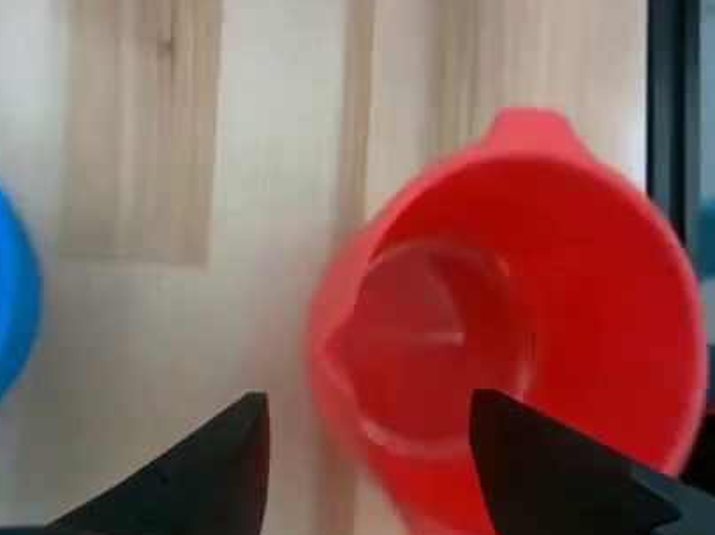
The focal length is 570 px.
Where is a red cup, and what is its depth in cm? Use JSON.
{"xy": [513, 287], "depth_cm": 16.5}
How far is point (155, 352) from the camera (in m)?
0.15
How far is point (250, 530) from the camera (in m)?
0.09
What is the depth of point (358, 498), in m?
0.16
